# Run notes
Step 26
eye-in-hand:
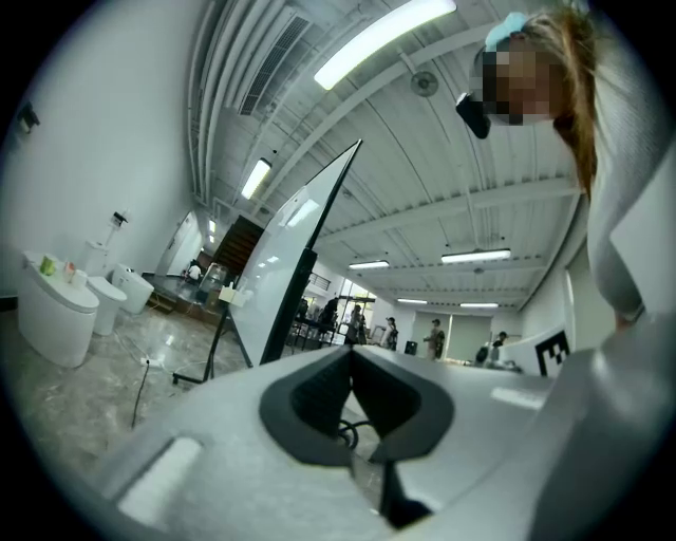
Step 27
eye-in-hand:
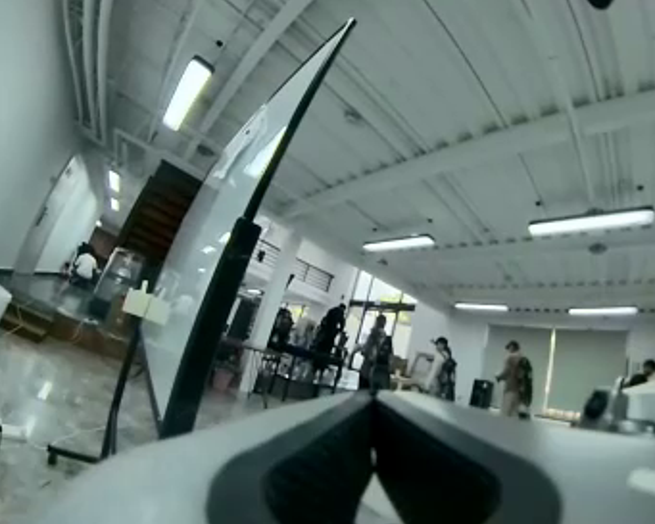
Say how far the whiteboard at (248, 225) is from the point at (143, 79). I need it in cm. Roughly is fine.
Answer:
Close to 332 cm.
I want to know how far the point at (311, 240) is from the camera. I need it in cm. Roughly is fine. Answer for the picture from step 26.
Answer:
38 cm or so.
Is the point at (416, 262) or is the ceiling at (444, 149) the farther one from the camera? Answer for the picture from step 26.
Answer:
The point at (416, 262) is farther.
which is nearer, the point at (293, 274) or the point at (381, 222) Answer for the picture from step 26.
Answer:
The point at (293, 274) is closer to the camera.
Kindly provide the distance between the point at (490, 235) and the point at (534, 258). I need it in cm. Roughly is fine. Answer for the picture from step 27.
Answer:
Around 86 cm, point to point.
